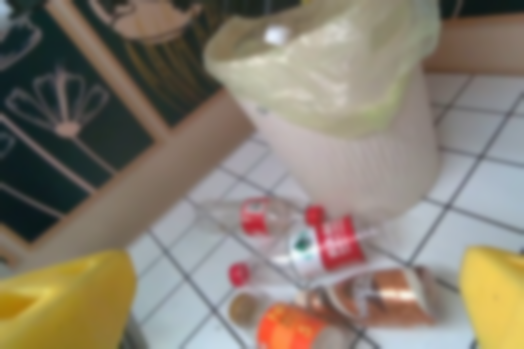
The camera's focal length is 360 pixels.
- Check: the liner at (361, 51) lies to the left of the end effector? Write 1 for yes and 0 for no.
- 0
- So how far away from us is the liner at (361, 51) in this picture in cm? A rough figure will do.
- Approximately 33 cm
